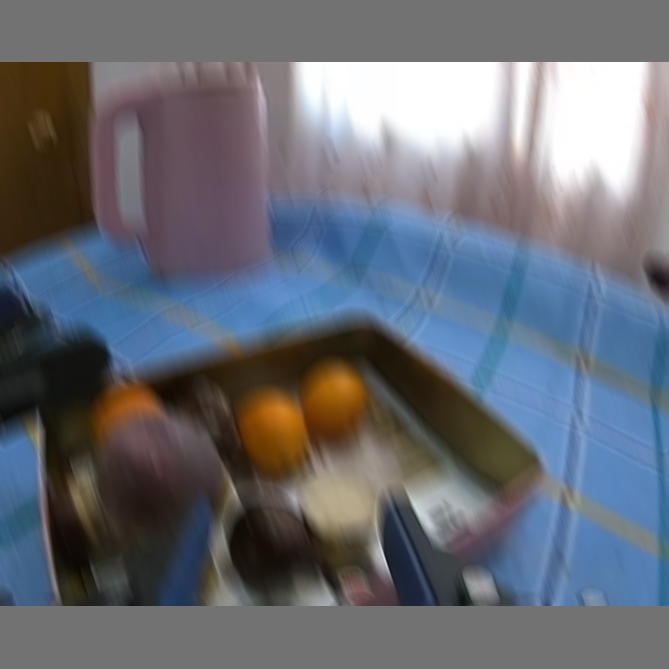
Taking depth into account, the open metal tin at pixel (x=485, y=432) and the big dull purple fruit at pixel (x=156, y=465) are 15.0 centimeters apart.
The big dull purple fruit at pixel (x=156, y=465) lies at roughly 12.1 centimeters from the camera.
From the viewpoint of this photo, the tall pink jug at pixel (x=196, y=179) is 36.6 centimeters away.
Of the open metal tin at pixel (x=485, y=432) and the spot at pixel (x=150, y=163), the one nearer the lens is the open metal tin at pixel (x=485, y=432).
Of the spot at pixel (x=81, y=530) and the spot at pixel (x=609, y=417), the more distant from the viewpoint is the spot at pixel (x=609, y=417).
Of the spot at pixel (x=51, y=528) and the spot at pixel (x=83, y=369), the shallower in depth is the spot at pixel (x=83, y=369).
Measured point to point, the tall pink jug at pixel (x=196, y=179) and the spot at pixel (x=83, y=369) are 32.0 centimeters apart.
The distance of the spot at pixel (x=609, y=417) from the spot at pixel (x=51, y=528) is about 34.3 centimeters.
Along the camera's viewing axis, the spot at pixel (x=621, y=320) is 31.0 centimeters out.
